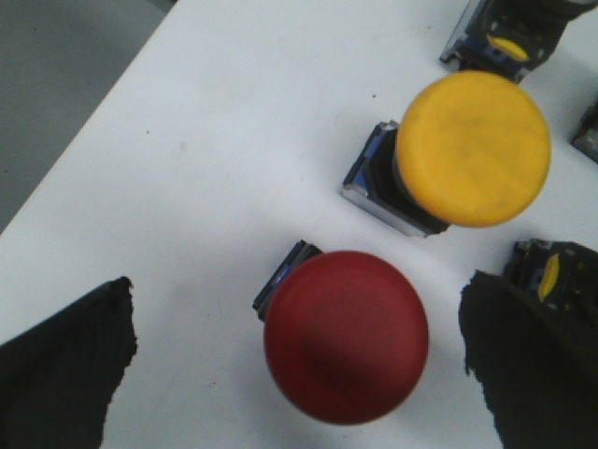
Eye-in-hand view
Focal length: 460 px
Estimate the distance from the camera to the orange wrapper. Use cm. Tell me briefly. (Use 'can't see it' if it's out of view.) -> can't see it
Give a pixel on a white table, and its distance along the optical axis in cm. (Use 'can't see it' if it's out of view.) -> (216, 140), 18.1 centimeters
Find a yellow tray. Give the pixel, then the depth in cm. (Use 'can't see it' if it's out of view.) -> can't see it
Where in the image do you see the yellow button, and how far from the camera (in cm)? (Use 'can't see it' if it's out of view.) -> (476, 149), 11.1 centimeters
